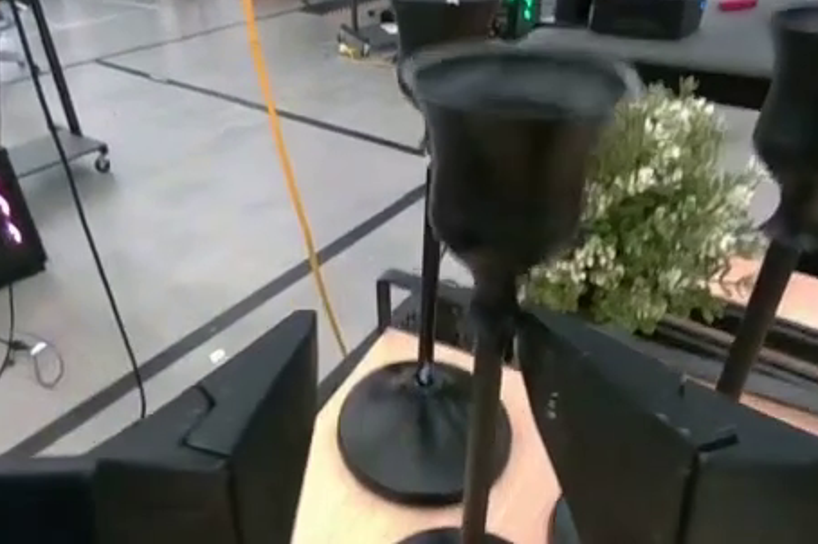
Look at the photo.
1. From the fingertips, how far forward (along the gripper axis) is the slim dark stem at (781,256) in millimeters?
13 millimetres
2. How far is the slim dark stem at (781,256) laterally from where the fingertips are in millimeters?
right: 76 millimetres
